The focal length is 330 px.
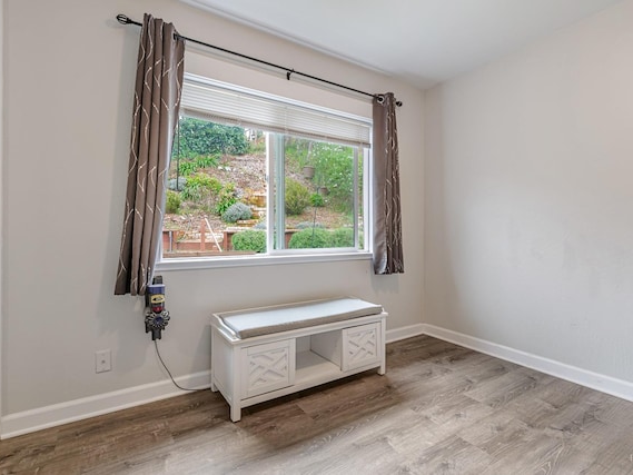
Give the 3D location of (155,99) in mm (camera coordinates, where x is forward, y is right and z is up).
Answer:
(1928, -937, 800)

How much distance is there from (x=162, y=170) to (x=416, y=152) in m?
2.46

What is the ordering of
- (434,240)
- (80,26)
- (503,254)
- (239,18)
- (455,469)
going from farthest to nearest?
(434,240), (503,254), (239,18), (80,26), (455,469)

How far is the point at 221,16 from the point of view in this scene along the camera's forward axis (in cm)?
225

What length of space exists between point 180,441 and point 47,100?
1925 mm

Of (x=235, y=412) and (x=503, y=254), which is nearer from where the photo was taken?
(x=235, y=412)

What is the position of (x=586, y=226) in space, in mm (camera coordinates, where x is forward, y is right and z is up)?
(2332, 1866, 77)

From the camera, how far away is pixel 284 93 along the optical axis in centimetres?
251

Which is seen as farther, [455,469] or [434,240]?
[434,240]

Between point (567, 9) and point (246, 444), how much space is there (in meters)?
3.28

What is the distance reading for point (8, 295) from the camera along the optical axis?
1.70 metres

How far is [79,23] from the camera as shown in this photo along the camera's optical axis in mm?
1846

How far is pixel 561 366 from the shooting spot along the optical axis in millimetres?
2465

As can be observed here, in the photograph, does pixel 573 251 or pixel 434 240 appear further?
pixel 434 240

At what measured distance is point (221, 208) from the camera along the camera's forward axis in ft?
7.97

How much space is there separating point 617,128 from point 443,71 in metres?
1.43

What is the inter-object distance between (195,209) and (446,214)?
2.32 meters

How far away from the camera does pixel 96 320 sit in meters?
1.92

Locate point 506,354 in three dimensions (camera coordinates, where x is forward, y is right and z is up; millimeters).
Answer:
(2793, 1577, -969)

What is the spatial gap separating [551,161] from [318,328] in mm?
2115

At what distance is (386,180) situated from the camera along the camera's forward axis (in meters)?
2.98

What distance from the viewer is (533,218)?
8.62ft

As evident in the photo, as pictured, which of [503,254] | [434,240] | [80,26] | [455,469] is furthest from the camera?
[434,240]
